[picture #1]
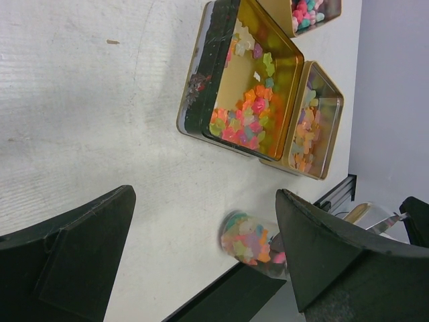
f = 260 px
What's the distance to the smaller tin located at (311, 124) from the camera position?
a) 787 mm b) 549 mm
b) 549 mm

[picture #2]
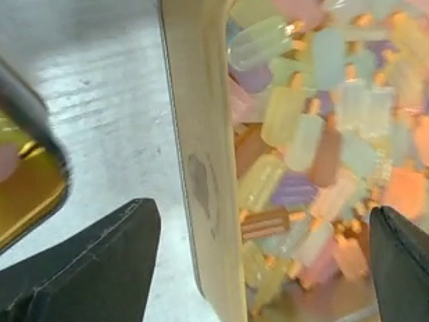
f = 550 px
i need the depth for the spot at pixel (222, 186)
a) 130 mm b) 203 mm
b) 203 mm

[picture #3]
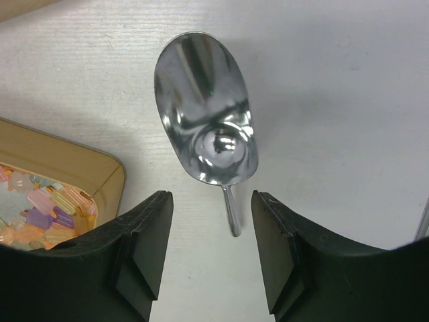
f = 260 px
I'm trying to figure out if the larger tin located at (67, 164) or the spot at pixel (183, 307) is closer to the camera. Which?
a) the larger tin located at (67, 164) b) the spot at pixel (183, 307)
a) the larger tin located at (67, 164)

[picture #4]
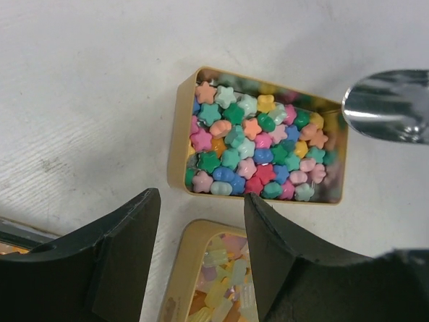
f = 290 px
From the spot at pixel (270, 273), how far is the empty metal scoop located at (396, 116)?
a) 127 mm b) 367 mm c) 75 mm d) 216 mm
d) 216 mm

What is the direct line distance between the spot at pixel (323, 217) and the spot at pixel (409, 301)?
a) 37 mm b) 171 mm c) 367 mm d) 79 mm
c) 367 mm

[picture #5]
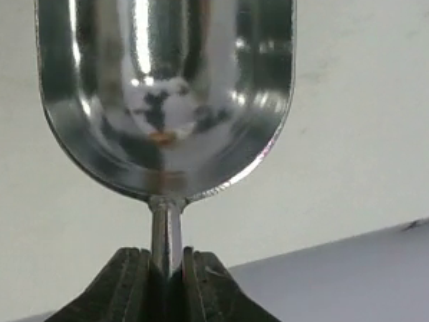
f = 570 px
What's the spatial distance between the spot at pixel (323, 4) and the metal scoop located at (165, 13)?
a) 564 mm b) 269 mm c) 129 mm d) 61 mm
b) 269 mm

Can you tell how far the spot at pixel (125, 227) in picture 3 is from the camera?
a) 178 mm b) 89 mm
b) 89 mm

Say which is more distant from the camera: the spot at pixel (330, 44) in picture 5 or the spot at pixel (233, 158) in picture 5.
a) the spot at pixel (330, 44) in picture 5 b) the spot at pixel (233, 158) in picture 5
a) the spot at pixel (330, 44) in picture 5

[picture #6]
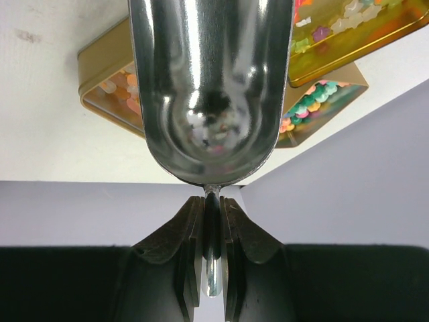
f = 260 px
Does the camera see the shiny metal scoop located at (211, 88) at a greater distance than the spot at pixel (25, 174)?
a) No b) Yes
a) No

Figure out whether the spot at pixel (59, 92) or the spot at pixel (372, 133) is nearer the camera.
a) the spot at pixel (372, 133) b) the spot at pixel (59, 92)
b) the spot at pixel (59, 92)

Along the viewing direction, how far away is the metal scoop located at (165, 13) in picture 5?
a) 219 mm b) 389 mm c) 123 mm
c) 123 mm

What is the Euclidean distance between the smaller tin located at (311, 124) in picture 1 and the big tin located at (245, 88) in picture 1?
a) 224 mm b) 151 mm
a) 224 mm

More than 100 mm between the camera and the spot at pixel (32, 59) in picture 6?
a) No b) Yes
b) Yes

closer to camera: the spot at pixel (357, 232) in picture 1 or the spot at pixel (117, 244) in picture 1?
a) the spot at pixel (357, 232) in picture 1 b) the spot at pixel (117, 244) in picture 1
a) the spot at pixel (357, 232) in picture 1

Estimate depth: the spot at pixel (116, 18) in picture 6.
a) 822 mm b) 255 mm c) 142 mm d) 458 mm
b) 255 mm

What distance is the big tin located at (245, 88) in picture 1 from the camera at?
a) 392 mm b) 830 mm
a) 392 mm

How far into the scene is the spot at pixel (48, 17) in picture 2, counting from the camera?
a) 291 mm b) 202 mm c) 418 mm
b) 202 mm

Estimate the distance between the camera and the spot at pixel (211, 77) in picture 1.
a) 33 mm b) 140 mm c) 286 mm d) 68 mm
c) 286 mm

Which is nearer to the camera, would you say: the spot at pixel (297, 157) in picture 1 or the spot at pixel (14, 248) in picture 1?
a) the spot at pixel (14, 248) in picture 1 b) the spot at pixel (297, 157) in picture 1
a) the spot at pixel (14, 248) in picture 1

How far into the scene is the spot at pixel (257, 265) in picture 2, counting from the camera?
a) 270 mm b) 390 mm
a) 270 mm

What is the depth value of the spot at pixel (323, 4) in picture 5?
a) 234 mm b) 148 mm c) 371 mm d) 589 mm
c) 371 mm

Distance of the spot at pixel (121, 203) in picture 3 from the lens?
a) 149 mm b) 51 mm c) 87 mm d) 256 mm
d) 256 mm

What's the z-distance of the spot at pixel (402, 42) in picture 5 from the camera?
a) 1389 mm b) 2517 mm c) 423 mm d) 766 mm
c) 423 mm

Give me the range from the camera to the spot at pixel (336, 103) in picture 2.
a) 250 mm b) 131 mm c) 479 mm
a) 250 mm

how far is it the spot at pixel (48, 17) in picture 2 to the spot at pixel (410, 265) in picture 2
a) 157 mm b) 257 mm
a) 157 mm

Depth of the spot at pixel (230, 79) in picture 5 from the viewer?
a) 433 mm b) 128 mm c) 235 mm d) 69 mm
b) 128 mm

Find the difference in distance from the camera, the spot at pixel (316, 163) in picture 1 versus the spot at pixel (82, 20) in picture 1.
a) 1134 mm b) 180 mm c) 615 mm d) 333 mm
d) 333 mm

